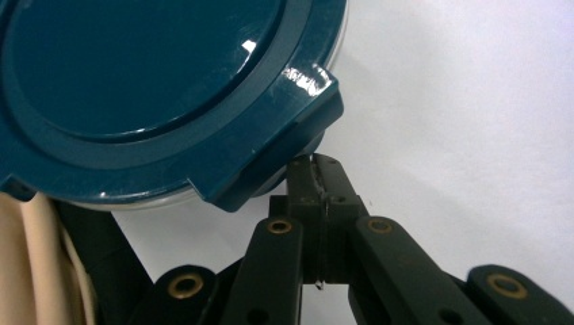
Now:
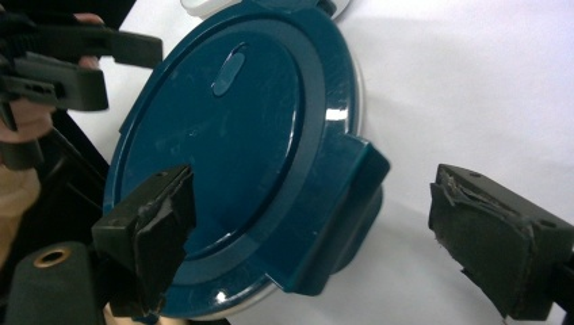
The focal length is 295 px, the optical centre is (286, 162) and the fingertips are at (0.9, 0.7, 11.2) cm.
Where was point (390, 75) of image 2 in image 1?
[362, 31]
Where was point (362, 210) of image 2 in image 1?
[299, 147]
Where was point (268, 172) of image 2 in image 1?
[220, 75]
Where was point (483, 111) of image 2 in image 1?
[423, 99]
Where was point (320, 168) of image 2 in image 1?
[277, 90]
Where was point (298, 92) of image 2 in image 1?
[279, 1]
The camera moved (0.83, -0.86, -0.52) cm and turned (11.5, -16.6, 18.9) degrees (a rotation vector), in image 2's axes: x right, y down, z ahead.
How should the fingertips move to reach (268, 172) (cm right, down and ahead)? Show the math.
Match in image 1: (220, 75)
Lens distortion: small
Without the rotation = (220, 75) rotated by (-11.5, 16.6, -18.9) degrees = (292, 148)
Shift in x = 292 − 268 = 24 px
Pixels from centre = 292 − 286 = 6 px
Depth = (focal length × move right − pixels from centre × move ahead) ÷ shift = (295 × 0.83 − 6 × (-0.52)) ÷ 24 = (244.85 − (-3.12)) ÷ 24 = 247.97 ÷ 24 = 10.3 cm
Right of the camera = (x − centre x) × depth ÷ focal length = (268 − 286) × 10.3 ÷ 295 = -0.6 cm
Down from the camera = (y − centre y) × depth ÷ focal length = (172 − 162) × 10.3 ÷ 295 = 0.3 cm
Offset = (right, down, depth) − fingertips = (-0.6, 0.3, 10.3) − (0.9, 0.7, 11.2) = (-1.5, -0.4, -0.9) cm
Is that point where the fingertips would close? yes
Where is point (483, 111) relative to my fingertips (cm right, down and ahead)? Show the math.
Match in image 1: (423, 99)
Lens distortion: small
Without the rotation = (423, 99) rotated by (-11.5, 16.6, -18.9) degrees = (512, 90)
Shift in x = 512 − 483 = 29 px
Pixels from centre = 512 − 286 = 226 px
Depth = (focal length × move right − pixels from centre × move ahead) ÷ shift = (295 × 0.83 − 226 × (-0.52)) ÷ 29 = (244.85 − (-117.52)) ÷ 29 = 362.37 ÷ 29 = 12.5 cm
Right of the camera = (x − centre x) × depth ÷ focal length = (483 − 286) × 12.5 ÷ 295 = 8.3 cm
Down from the camera = (y − centre y) × depth ÷ focal length = (111 − 162) × 12.5 ÷ 295 = -2.2 cm
Offset = (right, down, depth) − fingertips = (8.3, -2.2, 12.5) − (0.9, 0.7, 11.2) = (7.4, -2.9, 1.3) cm
Is that point where the fingertips would close? no
